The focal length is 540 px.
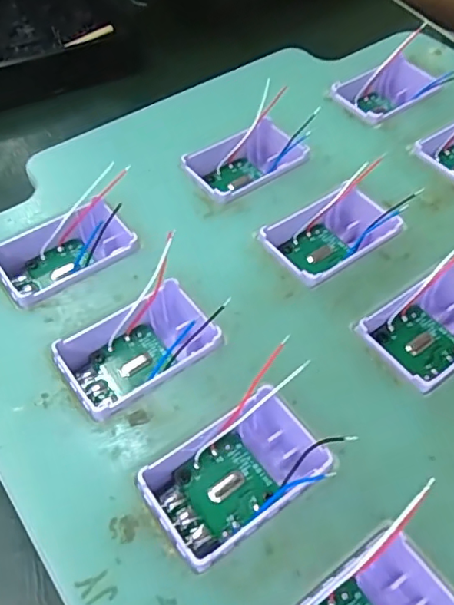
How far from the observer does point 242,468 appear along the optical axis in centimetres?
10.6

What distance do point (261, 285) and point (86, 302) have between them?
39mm

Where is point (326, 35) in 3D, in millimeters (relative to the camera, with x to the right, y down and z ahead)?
(43, -119, 246)

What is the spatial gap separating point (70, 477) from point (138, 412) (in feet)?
0.056

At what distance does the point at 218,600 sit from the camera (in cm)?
8.6

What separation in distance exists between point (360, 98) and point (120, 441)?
5.35 inches

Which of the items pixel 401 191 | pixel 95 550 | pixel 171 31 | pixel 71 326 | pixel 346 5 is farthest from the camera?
pixel 346 5

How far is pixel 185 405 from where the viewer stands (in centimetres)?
10.5

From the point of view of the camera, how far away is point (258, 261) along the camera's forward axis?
128 millimetres

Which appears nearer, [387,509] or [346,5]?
[387,509]

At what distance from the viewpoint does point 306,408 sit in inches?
4.20

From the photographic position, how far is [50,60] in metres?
0.198

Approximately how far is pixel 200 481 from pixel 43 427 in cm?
3.2

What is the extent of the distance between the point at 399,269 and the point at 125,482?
0.078 metres

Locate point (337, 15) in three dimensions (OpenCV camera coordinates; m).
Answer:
(0.050, -0.132, 0.256)

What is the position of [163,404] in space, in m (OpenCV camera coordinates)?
(-0.013, 0.020, 0.104)

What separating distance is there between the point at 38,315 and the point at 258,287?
0.049 m

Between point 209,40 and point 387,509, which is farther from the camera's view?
point 209,40

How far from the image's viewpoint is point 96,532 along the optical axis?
0.294ft

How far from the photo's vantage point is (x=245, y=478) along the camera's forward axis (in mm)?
105

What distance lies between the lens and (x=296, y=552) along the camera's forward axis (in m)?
0.092

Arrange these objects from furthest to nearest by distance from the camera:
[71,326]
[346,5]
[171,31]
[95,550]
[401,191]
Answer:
[346,5] → [171,31] → [401,191] → [71,326] → [95,550]
